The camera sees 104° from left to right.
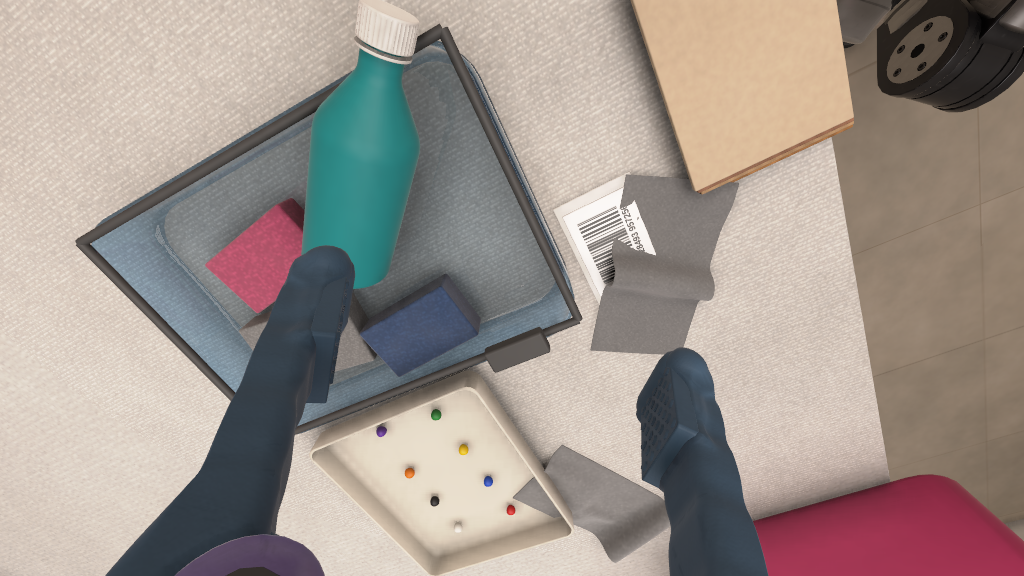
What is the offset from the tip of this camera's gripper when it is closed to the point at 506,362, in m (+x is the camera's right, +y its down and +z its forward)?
(-0.002, 0.037, 0.147)

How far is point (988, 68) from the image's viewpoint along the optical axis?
1.856 ft

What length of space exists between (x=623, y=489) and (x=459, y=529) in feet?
0.602

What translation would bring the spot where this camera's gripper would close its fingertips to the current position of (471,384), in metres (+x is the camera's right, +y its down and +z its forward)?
(-0.033, 0.066, 0.206)

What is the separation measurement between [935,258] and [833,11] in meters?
1.268

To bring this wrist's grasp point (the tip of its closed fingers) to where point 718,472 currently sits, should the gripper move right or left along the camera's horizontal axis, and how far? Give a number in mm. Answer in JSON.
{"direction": "right", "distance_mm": 49}

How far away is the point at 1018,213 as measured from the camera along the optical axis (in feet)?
3.330

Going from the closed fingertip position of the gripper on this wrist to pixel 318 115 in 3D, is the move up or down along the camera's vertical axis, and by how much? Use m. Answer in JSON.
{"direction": "up", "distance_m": 0.104}

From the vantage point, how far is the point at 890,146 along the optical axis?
3.119 feet

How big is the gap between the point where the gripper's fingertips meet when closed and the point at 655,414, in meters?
0.052

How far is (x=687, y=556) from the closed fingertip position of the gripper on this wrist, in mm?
76

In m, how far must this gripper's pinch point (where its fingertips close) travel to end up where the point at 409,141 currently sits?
0.139

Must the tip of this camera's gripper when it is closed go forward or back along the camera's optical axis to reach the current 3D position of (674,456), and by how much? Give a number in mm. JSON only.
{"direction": "back", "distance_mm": 30}

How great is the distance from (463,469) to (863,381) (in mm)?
383

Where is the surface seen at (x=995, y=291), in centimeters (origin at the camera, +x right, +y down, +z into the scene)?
(132.9, 1.0, 110.9)

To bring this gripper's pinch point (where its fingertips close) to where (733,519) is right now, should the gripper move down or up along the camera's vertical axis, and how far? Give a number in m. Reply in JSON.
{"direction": "down", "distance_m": 0.031}

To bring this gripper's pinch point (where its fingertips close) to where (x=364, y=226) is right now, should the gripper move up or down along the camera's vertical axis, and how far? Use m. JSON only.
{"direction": "up", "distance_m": 0.051}

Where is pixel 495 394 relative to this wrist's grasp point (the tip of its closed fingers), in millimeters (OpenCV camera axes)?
(-14, 83, 240)

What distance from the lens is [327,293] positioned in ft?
0.343

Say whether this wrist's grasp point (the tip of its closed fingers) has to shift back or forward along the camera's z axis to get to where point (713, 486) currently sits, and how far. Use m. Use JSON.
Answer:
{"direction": "back", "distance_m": 0.046}
